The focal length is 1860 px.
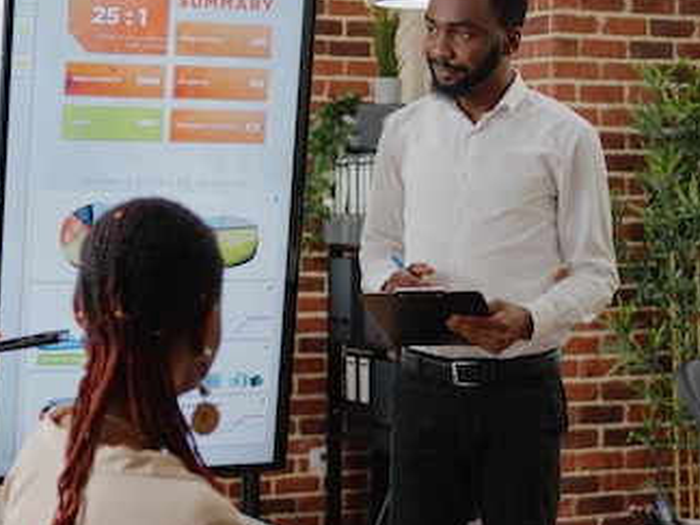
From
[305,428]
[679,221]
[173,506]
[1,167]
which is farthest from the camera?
[305,428]

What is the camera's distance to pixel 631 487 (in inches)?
253

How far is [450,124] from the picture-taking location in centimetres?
410

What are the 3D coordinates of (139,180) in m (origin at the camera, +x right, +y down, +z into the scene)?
(-0.41, -0.16, 3.61)

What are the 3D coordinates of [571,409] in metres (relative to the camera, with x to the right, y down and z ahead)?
(0.75, 0.50, 6.31)

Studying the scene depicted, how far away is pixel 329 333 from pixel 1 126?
399 cm

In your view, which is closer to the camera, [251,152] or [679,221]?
[251,152]

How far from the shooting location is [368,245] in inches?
168

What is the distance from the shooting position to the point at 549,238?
404 cm

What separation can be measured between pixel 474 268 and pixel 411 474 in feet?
1.52

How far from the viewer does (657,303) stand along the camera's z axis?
629 centimetres

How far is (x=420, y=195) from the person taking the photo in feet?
13.5

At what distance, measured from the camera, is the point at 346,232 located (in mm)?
7098

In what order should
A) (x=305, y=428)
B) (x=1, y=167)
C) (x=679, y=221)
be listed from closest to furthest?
(x=1, y=167), (x=679, y=221), (x=305, y=428)

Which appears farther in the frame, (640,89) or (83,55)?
(640,89)

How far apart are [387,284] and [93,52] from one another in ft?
2.67

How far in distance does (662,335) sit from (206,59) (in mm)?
3013

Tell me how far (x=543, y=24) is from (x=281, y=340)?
2874 millimetres

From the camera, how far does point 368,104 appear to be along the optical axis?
7187mm

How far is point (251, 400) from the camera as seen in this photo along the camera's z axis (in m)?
3.77

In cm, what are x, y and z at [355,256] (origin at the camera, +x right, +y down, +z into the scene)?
(2, -2, 708)

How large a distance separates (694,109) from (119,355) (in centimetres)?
466
